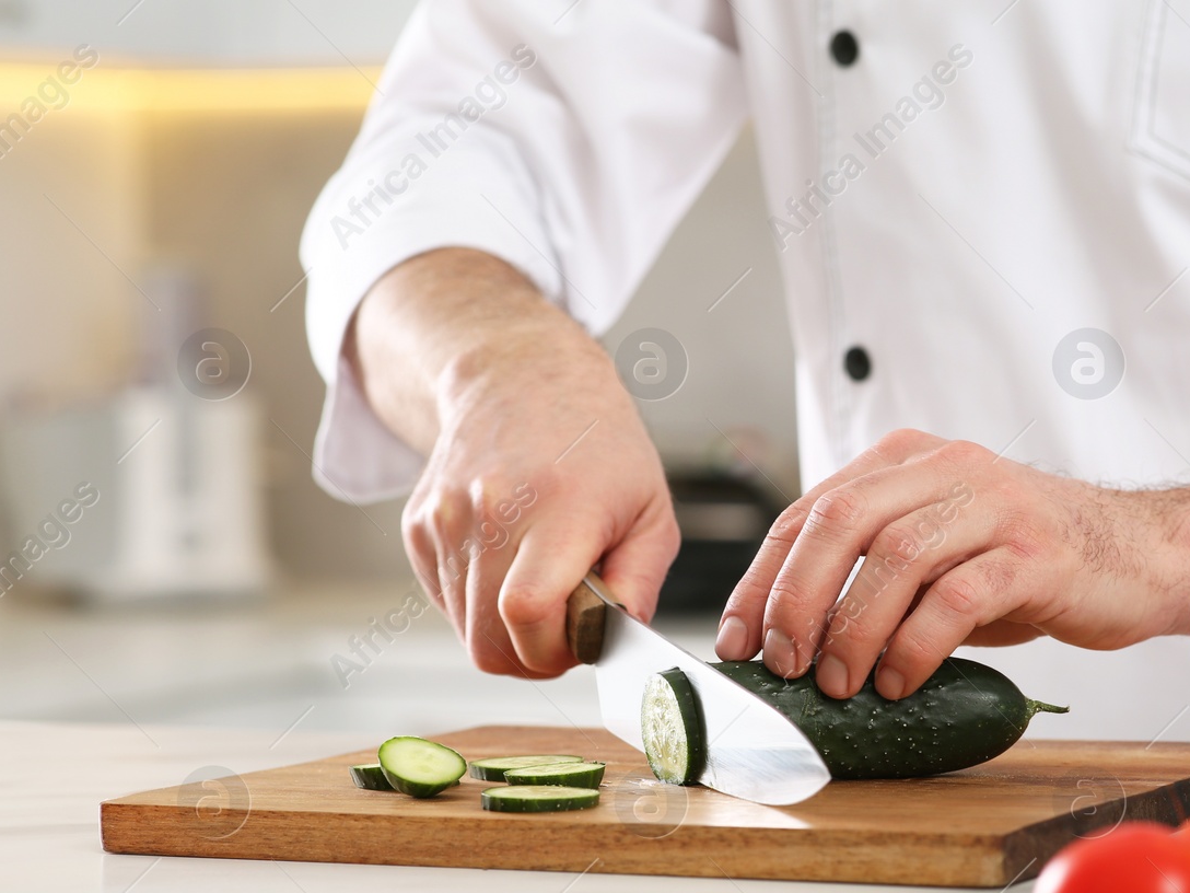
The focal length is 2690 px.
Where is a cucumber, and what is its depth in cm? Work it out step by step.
Position in the image: (906, 723)
Opposite edges: (713, 668), (1060, 712)
Size in the image = √((1060 - 713)² + (712 - 668)²) = 350 px
Actual size ≈ 13.0 cm
Depth = focal length × actual size / size in the image = 2690 × 13.0 / 350 = 99.9 cm
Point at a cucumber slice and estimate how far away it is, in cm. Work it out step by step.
Position in the image: (538, 799)
Opposite edges: (482, 799), (599, 797)
Size in the image = √((599 - 482)² + (799 - 797)²) = 117 px
Actual size ≈ 4.1 cm
Depth = focal length × actual size / size in the image = 2690 × 4.1 / 117 = 94.3 cm
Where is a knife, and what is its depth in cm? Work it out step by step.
Position in the image: (724, 703)
Opposite edges: (567, 607), (812, 793)
Size in the image = √((812 - 567)² + (793 - 607)²) = 308 px
Actual size ≈ 10.9 cm
Depth = focal length × actual size / size in the image = 2690 × 10.9 / 308 = 95.2 cm
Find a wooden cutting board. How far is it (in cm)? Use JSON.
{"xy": [695, 823], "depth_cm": 89.4}
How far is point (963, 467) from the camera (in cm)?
98.8
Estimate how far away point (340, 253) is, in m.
1.317
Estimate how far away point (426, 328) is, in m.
1.233
